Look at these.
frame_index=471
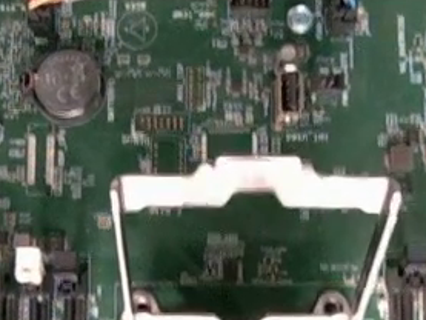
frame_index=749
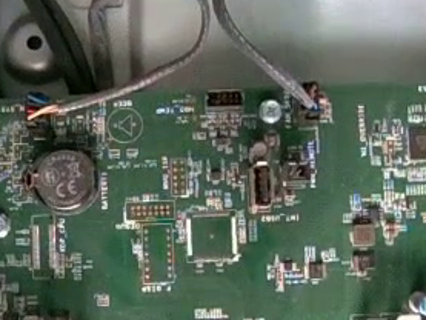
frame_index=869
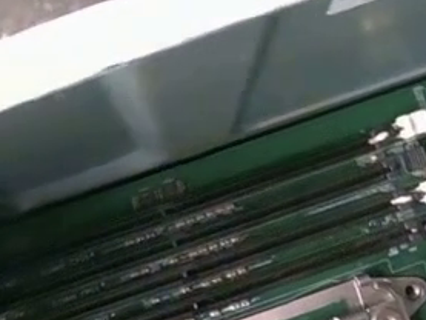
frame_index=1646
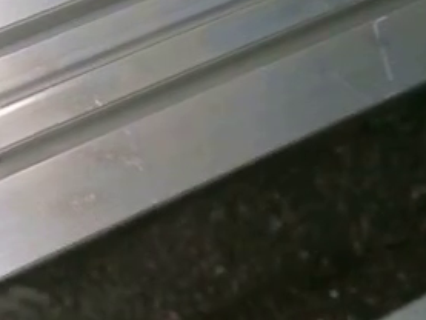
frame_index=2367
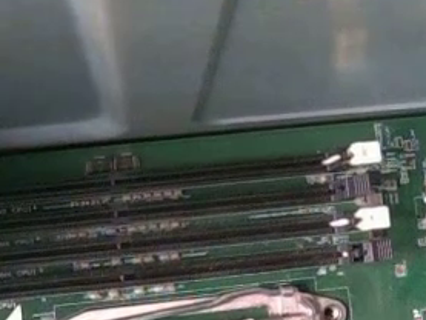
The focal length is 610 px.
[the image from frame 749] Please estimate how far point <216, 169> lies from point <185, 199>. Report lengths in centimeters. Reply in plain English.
The distance from point <216, 169> to point <185, 199> is 1.4 centimetres.
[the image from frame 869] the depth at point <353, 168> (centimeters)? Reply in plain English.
The z-distance from the camera to point <353, 168> is 19.6 centimetres.
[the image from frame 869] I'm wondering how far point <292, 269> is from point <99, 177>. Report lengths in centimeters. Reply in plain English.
The real-world distance between point <99, 177> and point <292, 269> is approximately 6.9 centimetres.
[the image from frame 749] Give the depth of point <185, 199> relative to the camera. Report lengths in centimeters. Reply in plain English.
The distance between the camera and point <185, 199> comes out to 20.7 centimetres.
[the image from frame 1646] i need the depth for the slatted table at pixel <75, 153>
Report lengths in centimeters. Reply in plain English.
Judging by eye, the slatted table at pixel <75, 153> is 21.6 centimetres from the camera.
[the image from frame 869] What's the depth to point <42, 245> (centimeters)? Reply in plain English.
Point <42, 245> lies at roughly 19.3 centimetres from the camera.
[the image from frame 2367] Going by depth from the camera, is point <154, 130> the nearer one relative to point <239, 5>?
no
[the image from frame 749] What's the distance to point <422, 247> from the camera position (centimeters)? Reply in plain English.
Looking through the camera, point <422, 247> is about 20.7 centimetres away.
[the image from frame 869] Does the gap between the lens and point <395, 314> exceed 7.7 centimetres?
yes
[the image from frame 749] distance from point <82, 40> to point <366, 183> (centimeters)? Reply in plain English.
Going straight from point <82, 40> to point <366, 183> covers 11.8 centimetres.
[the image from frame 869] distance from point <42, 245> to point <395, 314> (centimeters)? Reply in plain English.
distance from point <42, 245> to point <395, 314> is roughly 11.4 centimetres
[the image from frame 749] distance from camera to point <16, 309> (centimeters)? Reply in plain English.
The camera sees point <16, 309> at a depth of 19.9 centimetres.
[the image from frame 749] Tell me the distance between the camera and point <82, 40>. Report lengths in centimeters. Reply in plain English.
Relative to the camera, point <82, 40> sits at a depth of 23.4 centimetres.
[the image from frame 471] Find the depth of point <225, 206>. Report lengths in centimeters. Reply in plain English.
The distance between the lens and point <225, 206> is 18.1 centimetres.
